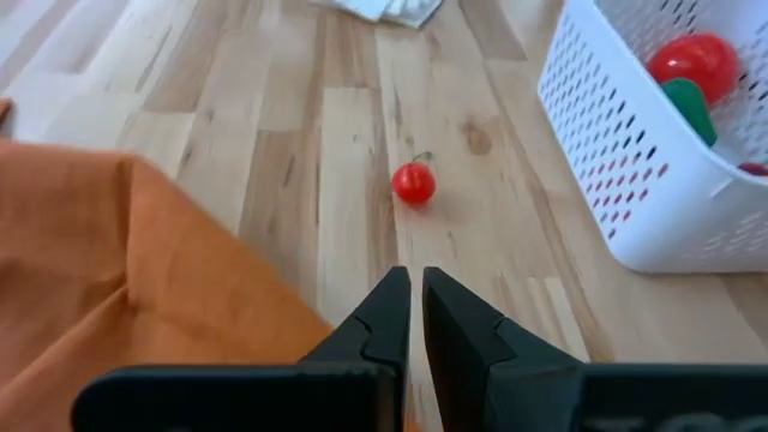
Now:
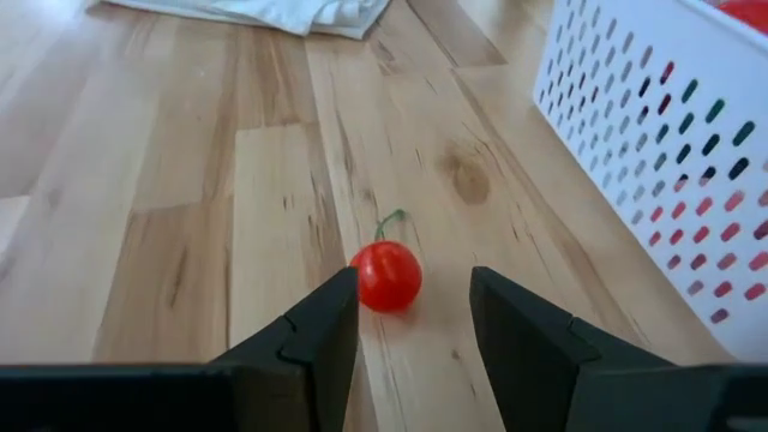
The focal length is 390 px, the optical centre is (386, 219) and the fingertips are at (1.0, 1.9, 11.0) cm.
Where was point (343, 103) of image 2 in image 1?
[399, 77]
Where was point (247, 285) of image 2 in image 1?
[329, 183]
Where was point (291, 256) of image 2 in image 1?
[356, 170]
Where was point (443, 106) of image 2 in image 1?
[470, 88]
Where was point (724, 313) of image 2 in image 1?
[614, 232]
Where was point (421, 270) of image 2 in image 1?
[436, 185]
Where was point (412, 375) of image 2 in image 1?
[422, 241]
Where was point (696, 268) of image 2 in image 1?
[605, 205]
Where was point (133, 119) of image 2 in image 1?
[254, 70]
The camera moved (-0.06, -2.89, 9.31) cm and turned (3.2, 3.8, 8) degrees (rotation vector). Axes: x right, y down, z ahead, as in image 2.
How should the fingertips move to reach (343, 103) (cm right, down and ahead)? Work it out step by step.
In image 1: (399, 77)
Lens distortion: small
Without the rotation = (399, 77) rotated by (-3.2, -3.8, -8) degrees = (355, 102)
Parallax in x = 355 - 343 = 12 px
Pixels from centre = 355 - 386 = -31 px
Depth = (focal length * move right - pixels from centre * move ahead) / parallax = (390 * (-0.06) - (-31) * 9.31) / 12 = (-23.4 - (-288.61)) / 12 = 265.21 / 12 = 22.1 cm
Right of the camera = (x - centre x) * depth / focal length = (343 - 386) * 22.1 / 390 = -2.4 cm
Down from the camera = (y - centre y) * depth / focal length = (103 - 219) * 22.1 / 390 = -6.6 cm
From the fingertips = (right, down, depth) - fingertips = (-2.4, -6.6, 22.1) - (1.0, 1.9, 11.0) = (-3.4, -8.5, 11.1) cm
Between the fingers? no
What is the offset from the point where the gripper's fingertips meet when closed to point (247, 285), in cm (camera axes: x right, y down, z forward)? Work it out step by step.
In image 1: (329, 183)
Lens distortion: small
Without the rotation = (329, 183) rotated by (-3.2, -3.8, -8) degrees = (300, 215)
Parallax in y = 215 - 285 = -70 px
Pixels from centre = 215 - 219 = -4 px
Depth = (focal length * move down - pixels from centre * move ahead) / parallax = (390 * (-2.89) - (-4) * 9.31) / (-70) = (-1127.1 - (-37.24)) / (-70) = -1089.86 / (-70) = 15.6 cm
Right of the camera = (x - centre x) * depth / focal length = (247 - 386) * 15.6 / 390 = -5.6 cm
Down from the camera = (y - centre y) * depth / focal length = (285 - 219) * 15.6 / 390 = 2.6 cm
From the fingertips = (right, down, depth) - fingertips = (-5.6, 2.6, 15.6) - (1.0, 1.9, 11.0) = (-6.6, 0.7, 4.6) cm
Between the fingers? no
